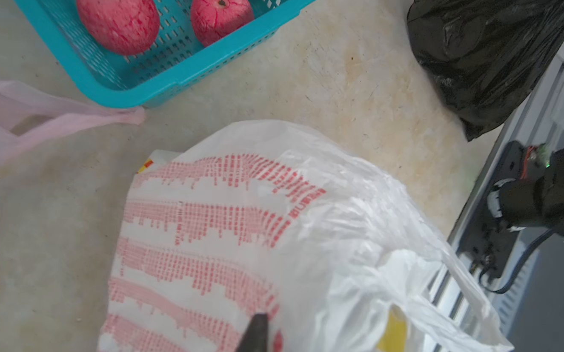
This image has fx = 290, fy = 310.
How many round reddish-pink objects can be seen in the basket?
Two

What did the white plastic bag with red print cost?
Can't tell from the photo

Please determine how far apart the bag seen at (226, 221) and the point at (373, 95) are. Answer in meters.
0.328 m

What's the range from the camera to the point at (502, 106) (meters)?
0.369 m

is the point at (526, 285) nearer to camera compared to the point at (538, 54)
No

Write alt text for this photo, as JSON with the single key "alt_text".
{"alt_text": "A white plastic bag with red printing on a pale surface, near a teal basket holding reddish-pink round objects and a black plastic bag"}

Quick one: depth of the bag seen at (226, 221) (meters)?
0.141 m

